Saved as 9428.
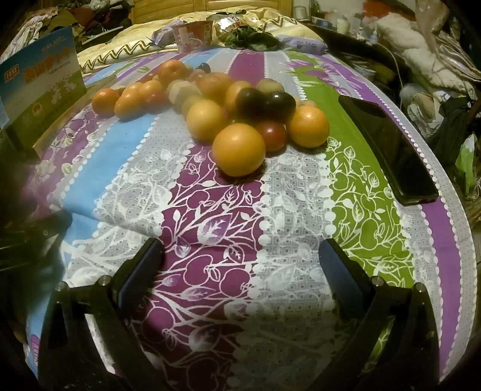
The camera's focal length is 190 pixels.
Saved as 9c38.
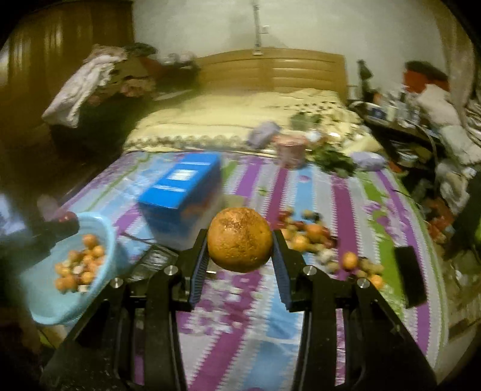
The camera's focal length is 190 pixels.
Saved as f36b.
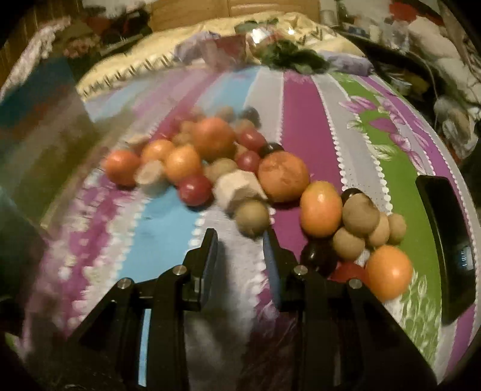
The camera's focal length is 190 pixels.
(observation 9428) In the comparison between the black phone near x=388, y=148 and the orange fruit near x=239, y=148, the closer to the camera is the orange fruit.
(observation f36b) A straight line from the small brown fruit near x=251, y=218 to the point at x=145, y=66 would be 661 mm long.
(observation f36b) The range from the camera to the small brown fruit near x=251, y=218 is 121 mm.
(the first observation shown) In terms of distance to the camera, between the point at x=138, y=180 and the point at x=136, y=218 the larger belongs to the point at x=138, y=180.
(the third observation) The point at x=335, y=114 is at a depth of 208 mm.
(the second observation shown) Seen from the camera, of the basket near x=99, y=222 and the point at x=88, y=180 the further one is the point at x=88, y=180.
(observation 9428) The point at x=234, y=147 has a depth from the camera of 110 mm.
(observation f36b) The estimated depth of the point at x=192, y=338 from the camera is 91 mm.
